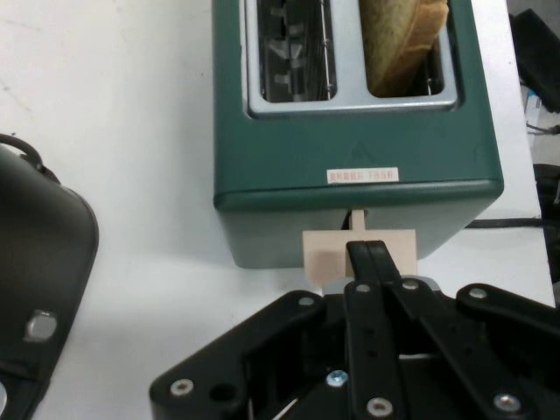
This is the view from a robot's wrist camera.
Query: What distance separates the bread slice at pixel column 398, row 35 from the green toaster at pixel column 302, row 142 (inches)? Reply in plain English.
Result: About 3 inches.
